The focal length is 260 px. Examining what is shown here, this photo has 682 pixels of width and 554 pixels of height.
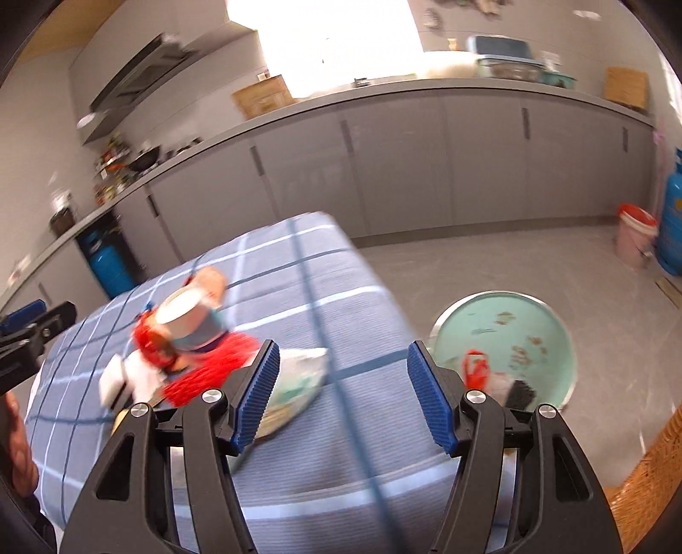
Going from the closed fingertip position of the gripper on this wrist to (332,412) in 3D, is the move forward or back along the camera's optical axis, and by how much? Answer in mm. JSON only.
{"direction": "forward", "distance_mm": 52}

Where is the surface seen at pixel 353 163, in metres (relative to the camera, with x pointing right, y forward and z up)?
(0.050, 1.067, 0.506)

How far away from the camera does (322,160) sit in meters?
1.073

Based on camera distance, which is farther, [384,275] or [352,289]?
[384,275]

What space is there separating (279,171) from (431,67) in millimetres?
839

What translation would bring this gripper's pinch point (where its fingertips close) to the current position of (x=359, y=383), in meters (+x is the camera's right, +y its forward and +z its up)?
(0.013, 0.068, -0.046)

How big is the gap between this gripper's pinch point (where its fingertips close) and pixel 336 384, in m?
0.089

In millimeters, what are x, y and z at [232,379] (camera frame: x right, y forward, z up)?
(-40, 86, -37)

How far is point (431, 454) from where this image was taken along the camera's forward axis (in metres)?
0.135

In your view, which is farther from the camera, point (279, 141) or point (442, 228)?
point (442, 228)

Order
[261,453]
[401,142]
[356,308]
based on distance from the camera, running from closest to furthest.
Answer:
[261,453], [356,308], [401,142]

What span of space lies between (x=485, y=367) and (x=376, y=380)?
31.2 centimetres

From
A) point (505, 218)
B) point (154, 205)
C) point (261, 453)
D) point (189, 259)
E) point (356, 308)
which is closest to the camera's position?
point (261, 453)

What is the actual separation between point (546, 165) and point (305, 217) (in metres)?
1.192

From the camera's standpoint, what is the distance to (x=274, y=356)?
0.114 metres

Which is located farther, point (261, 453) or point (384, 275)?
point (384, 275)

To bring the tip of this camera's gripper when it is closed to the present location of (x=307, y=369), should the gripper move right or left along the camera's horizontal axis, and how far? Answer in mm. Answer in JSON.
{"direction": "left", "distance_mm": 27}

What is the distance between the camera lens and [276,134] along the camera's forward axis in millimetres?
1016

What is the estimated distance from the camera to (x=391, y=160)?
40.78 inches

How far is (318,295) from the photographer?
308mm

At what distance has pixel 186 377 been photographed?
19.4 cm

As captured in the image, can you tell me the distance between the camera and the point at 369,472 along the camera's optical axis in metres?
0.136

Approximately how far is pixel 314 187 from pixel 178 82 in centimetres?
152.4

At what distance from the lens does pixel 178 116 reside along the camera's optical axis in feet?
4.673

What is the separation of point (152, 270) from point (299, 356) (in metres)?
2.005

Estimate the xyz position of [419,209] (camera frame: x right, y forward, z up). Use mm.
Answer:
(362, 1157, 327)

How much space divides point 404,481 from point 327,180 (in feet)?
3.814
